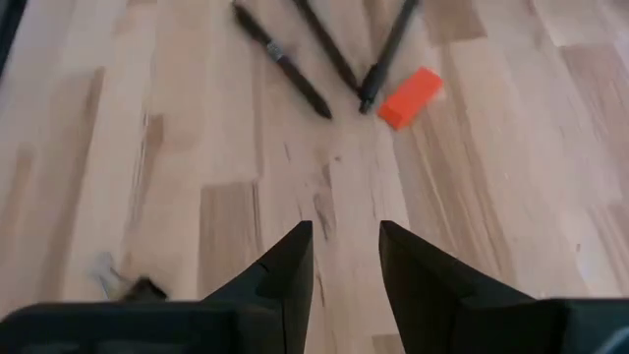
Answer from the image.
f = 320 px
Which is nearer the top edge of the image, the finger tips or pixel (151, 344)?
The finger tips
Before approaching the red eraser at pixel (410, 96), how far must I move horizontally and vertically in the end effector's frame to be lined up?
Right by 5.0 centimeters, up by 3.1 centimeters
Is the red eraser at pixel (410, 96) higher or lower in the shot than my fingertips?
Higher
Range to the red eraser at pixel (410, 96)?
Approximately 21.8 centimeters
